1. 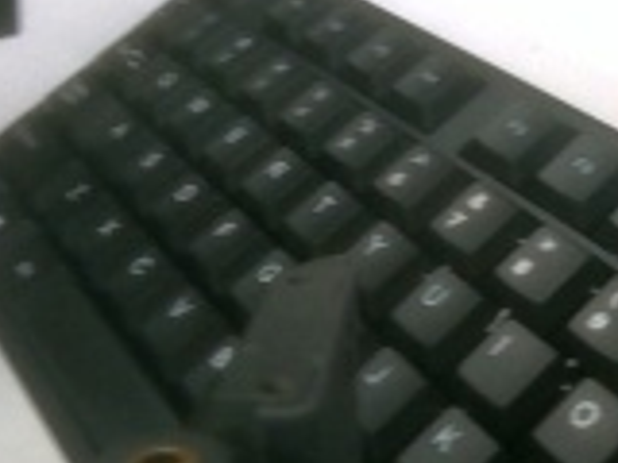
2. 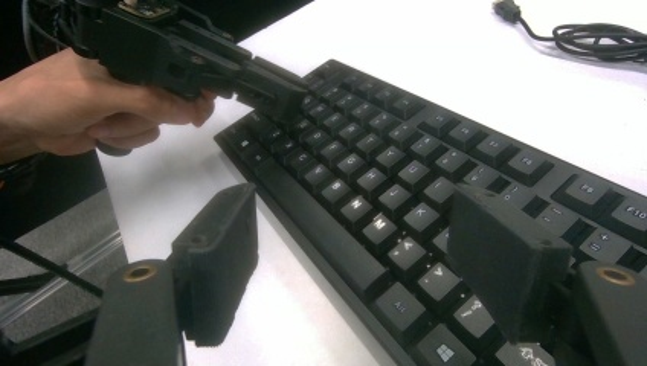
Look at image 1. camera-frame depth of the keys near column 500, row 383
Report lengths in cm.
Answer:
14.2 centimeters.
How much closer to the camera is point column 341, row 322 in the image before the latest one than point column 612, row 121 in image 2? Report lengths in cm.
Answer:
11.1 centimeters.
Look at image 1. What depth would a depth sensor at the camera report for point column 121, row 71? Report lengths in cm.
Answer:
25.1 centimeters.
